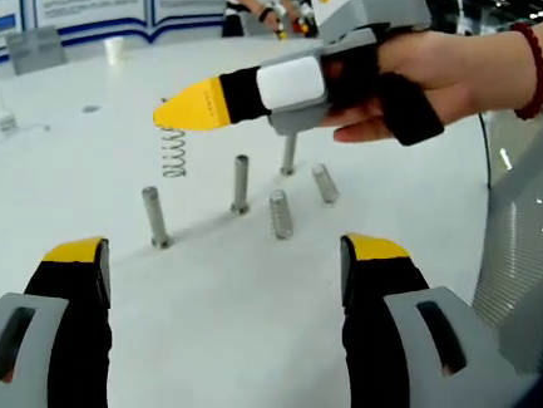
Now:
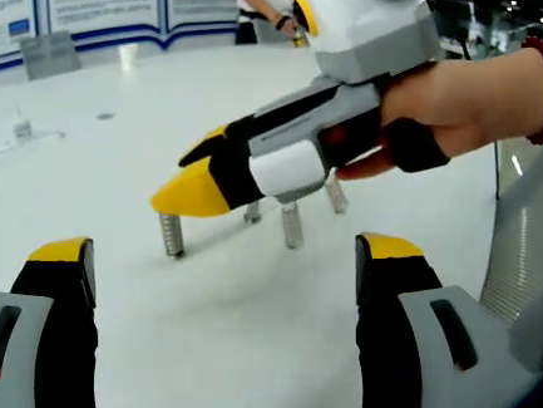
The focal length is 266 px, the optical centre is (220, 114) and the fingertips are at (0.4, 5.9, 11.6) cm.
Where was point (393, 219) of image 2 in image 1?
[383, 208]
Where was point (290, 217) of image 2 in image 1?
[279, 208]
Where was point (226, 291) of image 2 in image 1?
[214, 283]
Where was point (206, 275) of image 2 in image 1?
[193, 266]
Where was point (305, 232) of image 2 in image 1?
[294, 222]
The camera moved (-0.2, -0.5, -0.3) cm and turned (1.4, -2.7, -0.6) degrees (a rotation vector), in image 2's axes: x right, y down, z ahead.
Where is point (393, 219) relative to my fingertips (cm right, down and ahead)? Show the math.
Same point in image 1: (383, 208)
Lens distortion: too large to triangulate
Depth by eye ≈ 21.9 cm
Right of the camera ≈ 18.0 cm
Down from the camera ≈ 10.9 cm
From the fingertips = (right, down, depth) − fingertips = (18.0, 10.9, 21.9) − (0.4, 5.9, 11.6) = (17.6, 5.0, 10.3) cm
Is that point where the fingertips would close? no
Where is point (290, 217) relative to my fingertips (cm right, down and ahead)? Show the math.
Same point in image 1: (279, 208)
Lens distortion: small
With the camera's turn undone = (279, 208) rotated by (-1.4, 2.7, 0.6) degrees = (292, 217)
Disparity in x = 292 − 290 = 2 px, too small to triangulate
Depth by eye ≈ 23.4 cm
Right of the camera ≈ 6.7 cm
Down from the camera ≈ 9.8 cm
From the fingertips = (right, down, depth) − fingertips = (6.7, 9.8, 23.4) − (0.4, 5.9, 11.6) = (6.3, 3.9, 11.8) cm
Is that point where the fingertips would close? no
